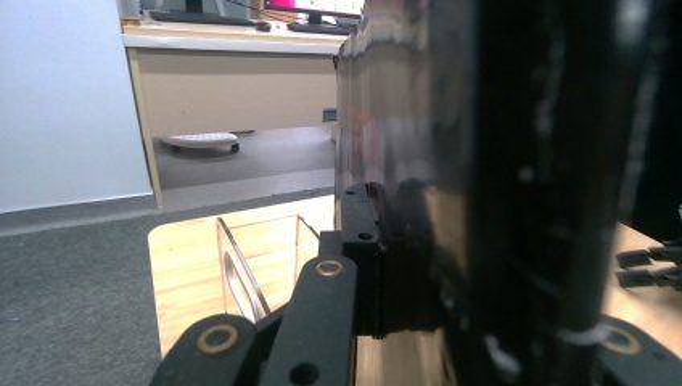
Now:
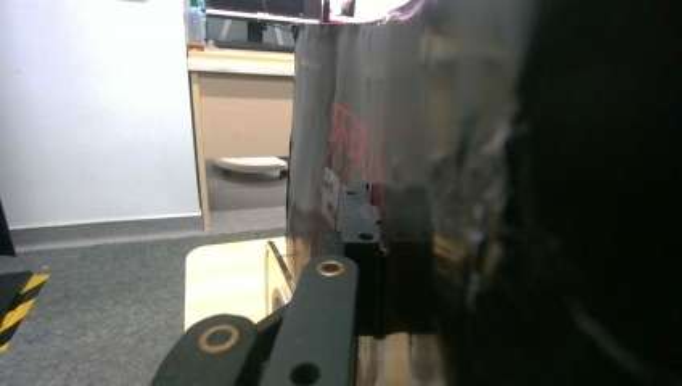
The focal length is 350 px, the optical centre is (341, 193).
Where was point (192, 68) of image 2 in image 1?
[129, 44]
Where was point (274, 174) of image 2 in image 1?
[225, 148]
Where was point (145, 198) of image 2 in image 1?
[91, 180]
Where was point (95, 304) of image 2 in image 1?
[50, 289]
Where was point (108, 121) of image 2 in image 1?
[40, 101]
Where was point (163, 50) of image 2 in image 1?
[94, 25]
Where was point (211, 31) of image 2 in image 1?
[145, 1]
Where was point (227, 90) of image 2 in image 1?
[169, 66]
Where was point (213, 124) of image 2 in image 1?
[157, 102]
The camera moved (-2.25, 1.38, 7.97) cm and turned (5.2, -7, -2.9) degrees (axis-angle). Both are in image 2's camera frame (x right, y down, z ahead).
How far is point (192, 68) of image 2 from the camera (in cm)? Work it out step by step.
Match in image 1: (129, 44)
Lens distortion: small
With the camera's turn undone = (129, 44) rotated by (-5.2, 7, 2.9) degrees = (196, 79)
Shift in y = 79 − 68 = 11 px
Pixels from centre = 79 − 193 = -114 px
Depth = (focal length × move down − pixels from centre × move ahead) ÷ shift = (350 × 1.38 − (-114) × 7.97) ÷ 11 = (483 − (-908.58)) ÷ 11 = 1391.58 ÷ 11 = 126.5 cm
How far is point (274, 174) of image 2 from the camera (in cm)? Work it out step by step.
Match in image 1: (225, 148)
Lens distortion: small
With the camera's turn undone = (225, 148) rotated by (-5.2, 7, 2.9) degrees = (273, 176)
Shift in y = 176 − 174 = 2 px, too small to triangulate
Depth ≈ 207.4 cm
